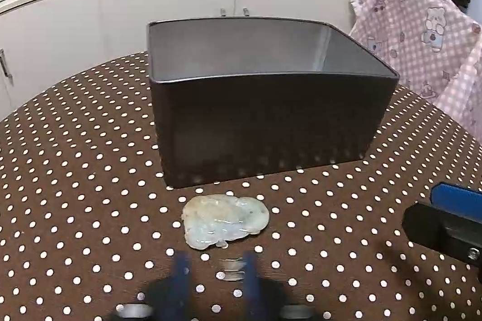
(1) Is this statement true or false: the box located at 250,95 is larger than the white charm located at 215,219 in real life?
Solution: true
(2) Scanned at equal distance, which of the box located at 250,95 or the white charm located at 215,219 would fill more pixels of a time-of-flight sensor's image?
Solution: the box
